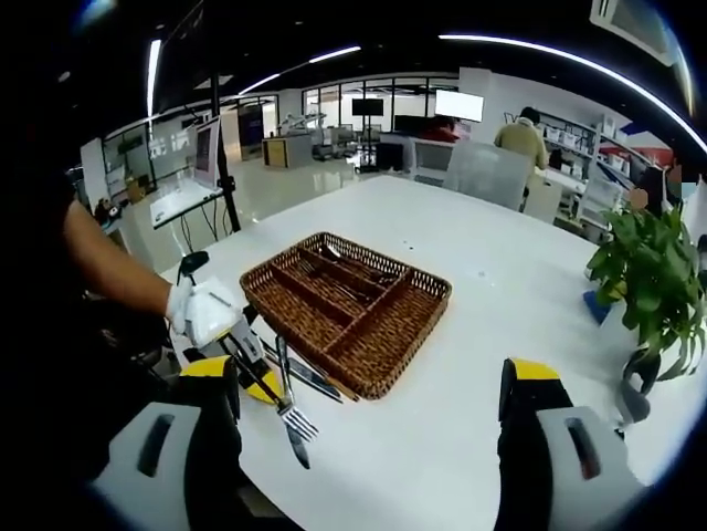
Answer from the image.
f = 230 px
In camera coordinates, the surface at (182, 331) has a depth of 178 mm.
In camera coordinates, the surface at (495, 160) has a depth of 1000 mm.
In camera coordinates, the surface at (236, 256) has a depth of 594 mm.
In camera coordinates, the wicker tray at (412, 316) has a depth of 418 mm.
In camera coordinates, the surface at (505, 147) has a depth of 1799 mm.
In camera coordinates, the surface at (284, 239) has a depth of 667 mm.
